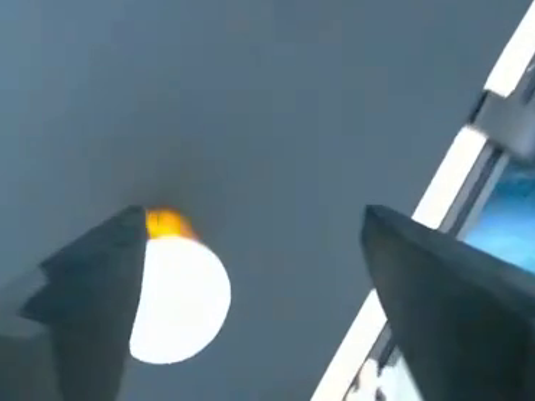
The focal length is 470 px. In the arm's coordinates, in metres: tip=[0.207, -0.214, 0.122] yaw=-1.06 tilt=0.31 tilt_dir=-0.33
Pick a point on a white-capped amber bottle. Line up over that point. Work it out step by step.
White-capped amber bottle: pixel (175, 296)
Where the gripper would land: (170, 148)
Offset right in the picture ~ -0.009 m
Offset up in the picture ~ -0.045 m
Picture right, in the arm's axes = (cos(yaw), sin(yaw)) = (cos(-1.06), sin(-1.06)) = (0.489, -0.872)
Picture up, in the arm's axes = (-sin(yaw), cos(yaw)) = (0.872, 0.489)
Move = offset right * picture right + offset up * picture up = -0.009 * (0.489, -0.872) + (-0.045) * (0.872, 0.489) = (-0.044, -0.014) m
New position = tip + move = (0.207, -0.214) + (-0.044, -0.014) = (0.163, -0.228) m
Length of the move = sqrt((-0.044)**2 + (-0.014)**2) = 0.046 m
Lined up before the move (within 0.02 m)? 0.046 >= 0.02, so no
